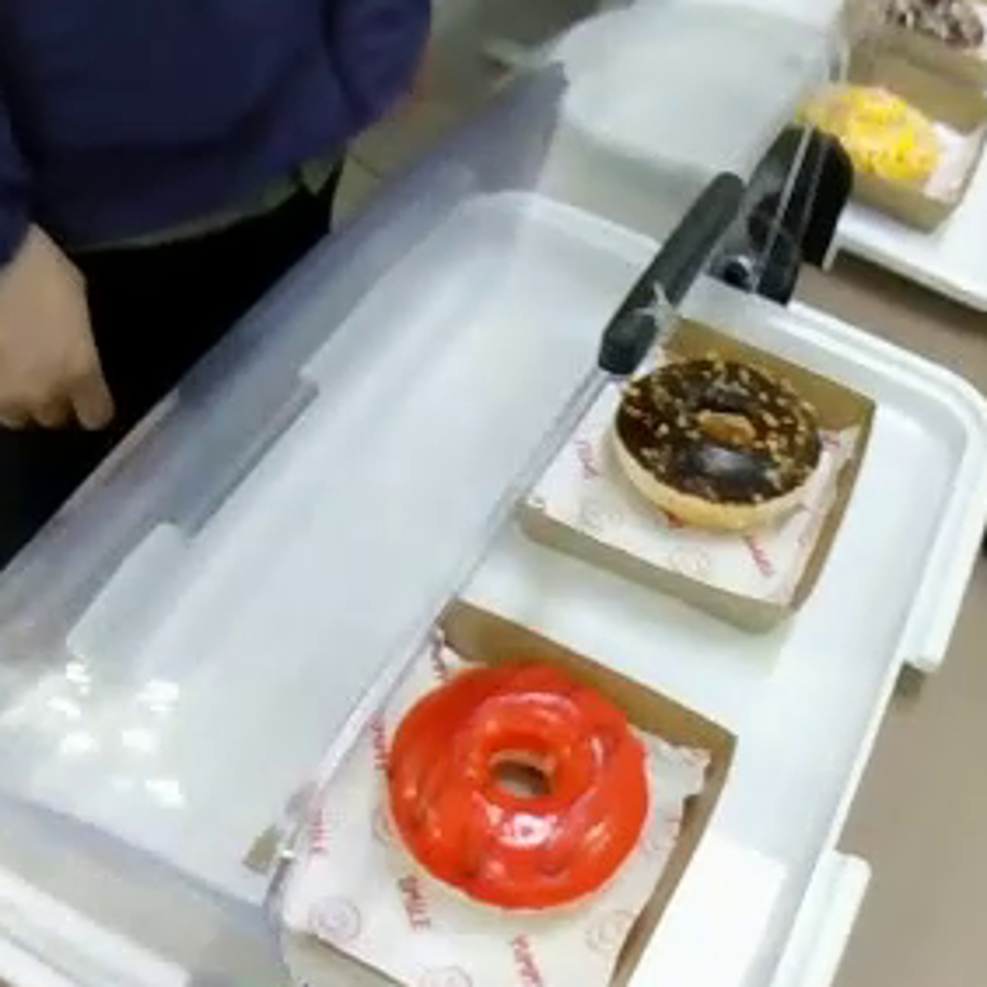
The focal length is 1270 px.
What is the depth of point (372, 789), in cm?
45.4
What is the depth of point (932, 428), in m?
0.61
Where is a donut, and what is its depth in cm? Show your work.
Pixel: (512, 771)
Endpoints: (390, 789), (645, 789)
Apparent size = 645 - 390 = 255 px
Physical size ~ 8.9 cm
Depth = focal length * physical size / apparent size = 1270 * 8.9 / 255 = 44.3 cm
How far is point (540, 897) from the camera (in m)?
0.42
